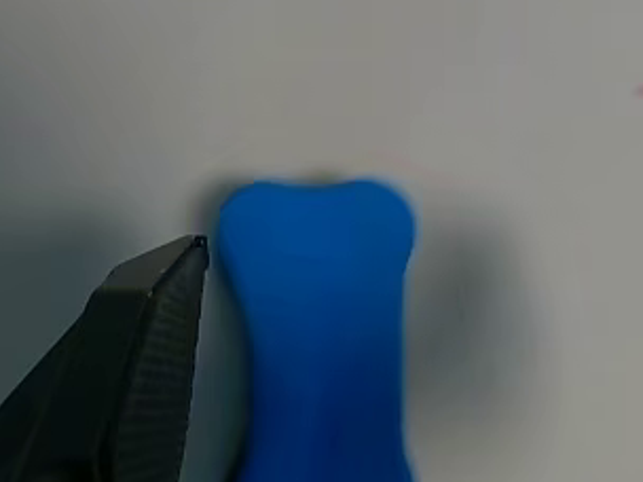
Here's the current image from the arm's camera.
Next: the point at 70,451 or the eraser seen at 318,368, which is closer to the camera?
The point at 70,451.

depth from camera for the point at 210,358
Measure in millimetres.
183 millimetres.

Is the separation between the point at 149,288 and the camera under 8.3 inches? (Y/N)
Y.

